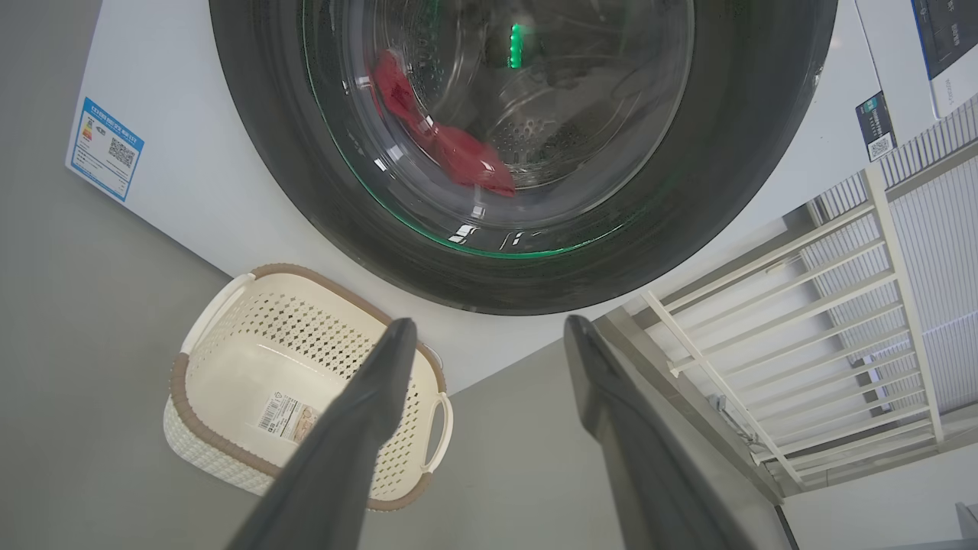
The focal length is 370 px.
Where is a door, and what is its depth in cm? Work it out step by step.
Position in the image: (727, 190)
Edge pixels: (261, 158), (780, 158)
Size in pixels = 780 − 261 = 519 px
True size ≈ 48.3 cm
Distance from the camera = focal length × true size ÷ size in pixels = 370 × 48.3 ÷ 519 = 34.4 cm
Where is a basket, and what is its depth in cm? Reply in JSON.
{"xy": [177, 382], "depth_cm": 31.0}
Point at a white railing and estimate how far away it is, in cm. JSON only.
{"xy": [903, 276], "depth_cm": 145.6}
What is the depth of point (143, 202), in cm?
45.0
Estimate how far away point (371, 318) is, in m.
0.529
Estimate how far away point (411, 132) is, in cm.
45.1
